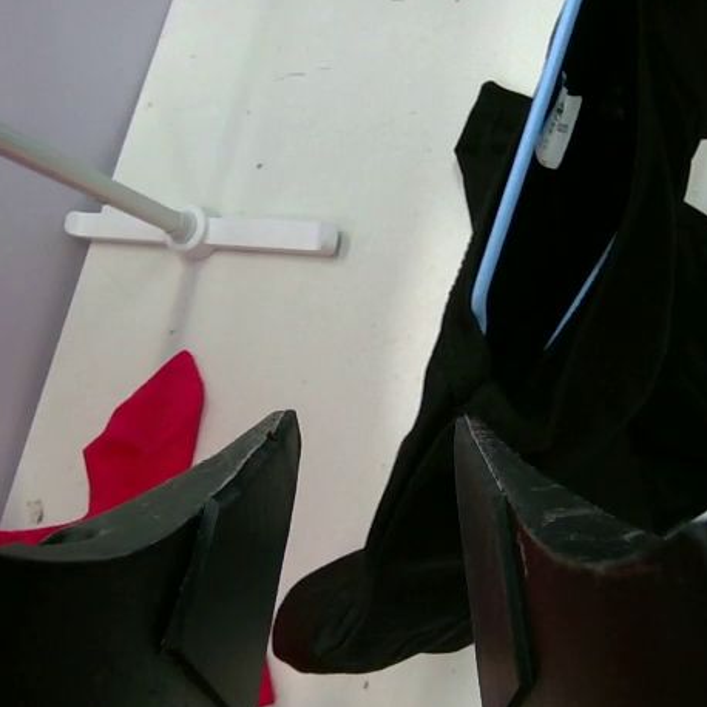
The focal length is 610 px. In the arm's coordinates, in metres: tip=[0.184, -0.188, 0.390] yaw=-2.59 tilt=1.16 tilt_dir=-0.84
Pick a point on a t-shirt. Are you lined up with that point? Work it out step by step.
T-shirt: at (639, 340)
Spot straight below the gripper: (407, 438)
Gap right in the picture ≈ 0.063 m
Gap up in the picture ≈ 0.043 m
Picture right, in the arm's axes = (cos(yaw), sin(yaw)) = (cos(-2.59), sin(-2.59)) = (-0.852, -0.524)
Picture up, in the arm's axes = (-sin(yaw), cos(yaw)) = (0.524, -0.852)
Move = gap right × picture right + gap up × picture up = 0.063 × (-0.852, -0.524) + 0.043 × (0.524, -0.852) = (-0.031, -0.070) m
Goal = tip + move = (0.184, -0.188) + (-0.031, -0.070) = (0.153, -0.258) m
Length of the move = √((-0.031)² + (-0.070)²) = 0.077 m
Lined up (within 0.02 m)? 0.077 ≥ 0.02, so no
